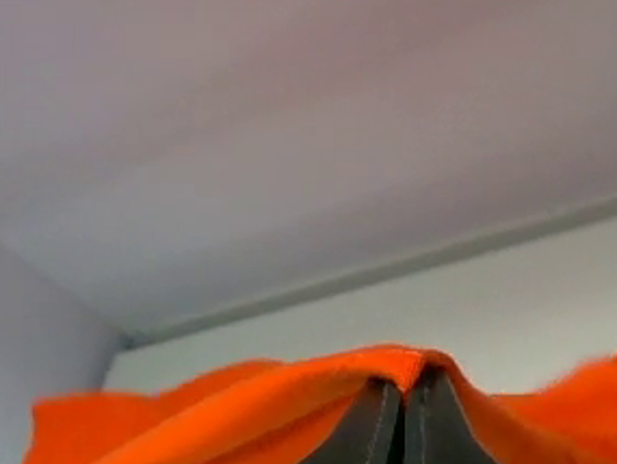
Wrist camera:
Measure the spot at pixel 122,61 to the spot at pixel 514,183, straight line. (in mm) Roughly is fine. Say it as you would aloud.
=> Three hundred eighty-eight millimetres
Please determine whether the spot at pixel 122,61 is closer to the camera than the spot at pixel 7,295. Answer yes or no.
=> Yes
What's the spatial distance between the spot at pixel 27,332 and the spot at pixel 520,311, in mm? Roughly is fine. Say it as you would aloud.
=> Six hundred twenty-nine millimetres
Estimate the camera's range to the spot at pixel 27,332. (in mm) Roughly is fine. Say it as you would aloud.
=> One thousand one hundred three millimetres
Measure how far the spot at pixel 7,295 and the spot at pixel 163,14 are from each other. (in mm) Roughly is fine. Say it as you would aloud.
=> Four hundred seventy-five millimetres
Distance of the spot at pixel 163,14 from the lens, in mm? Roughly is fine. Say it as you would aloud.
=> Seven hundred eighty-two millimetres
The spot at pixel 496,252 — depth, in mm? Roughly is fine. Say it as you would aloud.
=> Eight hundred fifty-three millimetres
How far off is the spot at pixel 514,183 from whoever took this picture, in mm? Roughly is fine. Say it as you would aloud.
=> Eight hundred thirty-six millimetres
